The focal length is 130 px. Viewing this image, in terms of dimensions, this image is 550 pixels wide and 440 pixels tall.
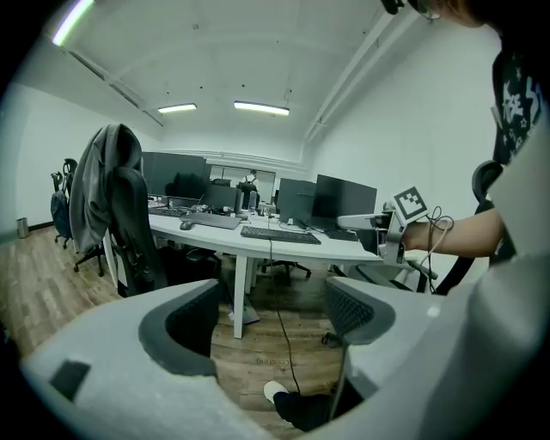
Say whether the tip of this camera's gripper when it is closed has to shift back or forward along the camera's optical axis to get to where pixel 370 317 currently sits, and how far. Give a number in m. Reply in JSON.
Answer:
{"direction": "back", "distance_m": 0.070}

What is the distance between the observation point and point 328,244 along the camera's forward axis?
72.4 cm

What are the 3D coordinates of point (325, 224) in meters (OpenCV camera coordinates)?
(0.462, 0.061, 1.151)

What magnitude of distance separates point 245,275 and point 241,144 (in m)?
3.764

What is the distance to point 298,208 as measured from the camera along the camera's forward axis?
3.681 feet

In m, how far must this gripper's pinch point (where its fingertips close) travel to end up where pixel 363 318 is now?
0.073

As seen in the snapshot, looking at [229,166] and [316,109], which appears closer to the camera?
[316,109]

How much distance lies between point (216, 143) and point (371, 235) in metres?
4.288

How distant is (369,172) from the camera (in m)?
1.460

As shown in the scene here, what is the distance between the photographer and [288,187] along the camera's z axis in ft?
4.256

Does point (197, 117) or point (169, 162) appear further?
point (197, 117)

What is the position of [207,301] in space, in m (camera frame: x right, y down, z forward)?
(-0.040, 0.049, 0.064)

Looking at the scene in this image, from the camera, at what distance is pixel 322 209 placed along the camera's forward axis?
3.407 ft

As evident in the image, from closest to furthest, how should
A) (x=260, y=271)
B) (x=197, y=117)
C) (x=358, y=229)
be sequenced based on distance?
(x=358, y=229) < (x=260, y=271) < (x=197, y=117)

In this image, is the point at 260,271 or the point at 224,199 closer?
the point at 224,199

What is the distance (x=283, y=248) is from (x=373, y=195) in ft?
3.462

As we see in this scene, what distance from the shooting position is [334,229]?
3.804ft

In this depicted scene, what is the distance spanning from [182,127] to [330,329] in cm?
560.3

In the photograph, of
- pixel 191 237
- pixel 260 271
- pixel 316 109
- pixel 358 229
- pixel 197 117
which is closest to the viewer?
pixel 358 229

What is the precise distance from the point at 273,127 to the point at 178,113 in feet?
10.481

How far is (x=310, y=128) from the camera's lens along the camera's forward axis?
285.8 cm

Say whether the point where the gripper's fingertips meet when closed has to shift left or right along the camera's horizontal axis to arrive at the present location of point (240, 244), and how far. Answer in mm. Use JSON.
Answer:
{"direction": "left", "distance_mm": 163}

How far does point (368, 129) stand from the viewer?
146.5cm

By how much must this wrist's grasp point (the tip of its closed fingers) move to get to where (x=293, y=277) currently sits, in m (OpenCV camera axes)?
(0.235, 0.735, 1.522)

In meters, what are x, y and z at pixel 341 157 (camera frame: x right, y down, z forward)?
(1.261, -1.152, 2.178)

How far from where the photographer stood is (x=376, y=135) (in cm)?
130.1

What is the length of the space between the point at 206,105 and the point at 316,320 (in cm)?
522.1
